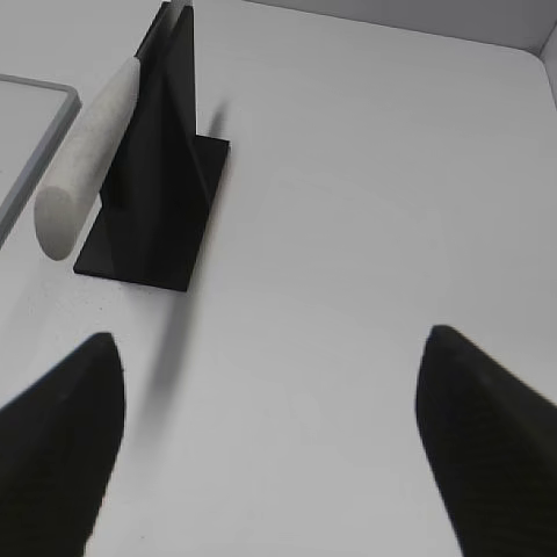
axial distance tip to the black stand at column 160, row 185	26.5 centimeters.
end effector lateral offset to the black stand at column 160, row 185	Left: 7.1 centimeters.
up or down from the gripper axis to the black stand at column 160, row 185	Down.
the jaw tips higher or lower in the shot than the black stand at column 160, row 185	Lower.
